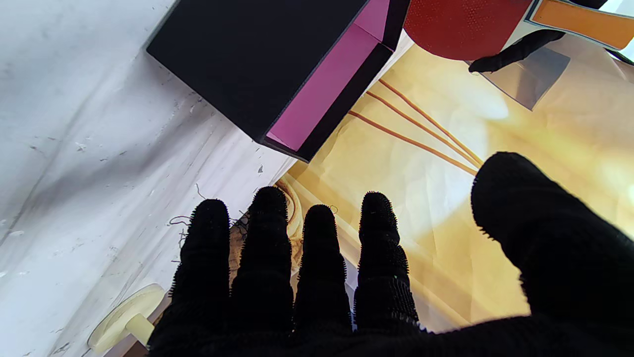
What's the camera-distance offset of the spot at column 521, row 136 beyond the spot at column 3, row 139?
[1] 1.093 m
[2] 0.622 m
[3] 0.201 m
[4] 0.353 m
2
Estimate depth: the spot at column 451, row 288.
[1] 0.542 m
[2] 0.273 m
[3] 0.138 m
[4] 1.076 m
1
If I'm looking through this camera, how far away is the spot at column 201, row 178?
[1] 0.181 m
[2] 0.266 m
2
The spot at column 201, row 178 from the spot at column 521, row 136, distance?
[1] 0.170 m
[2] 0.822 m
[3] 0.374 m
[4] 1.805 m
2
